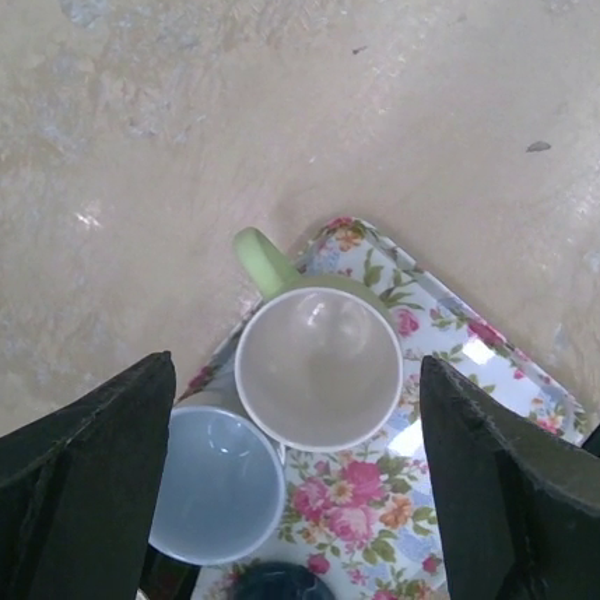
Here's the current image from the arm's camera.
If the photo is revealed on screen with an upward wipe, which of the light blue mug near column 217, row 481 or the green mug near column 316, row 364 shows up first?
the light blue mug
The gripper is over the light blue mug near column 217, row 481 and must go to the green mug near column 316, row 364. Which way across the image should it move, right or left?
right
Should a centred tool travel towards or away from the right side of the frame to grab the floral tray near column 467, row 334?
towards
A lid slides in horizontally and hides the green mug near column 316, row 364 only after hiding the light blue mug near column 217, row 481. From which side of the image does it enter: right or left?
left
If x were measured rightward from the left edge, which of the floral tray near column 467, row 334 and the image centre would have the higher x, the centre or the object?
the object
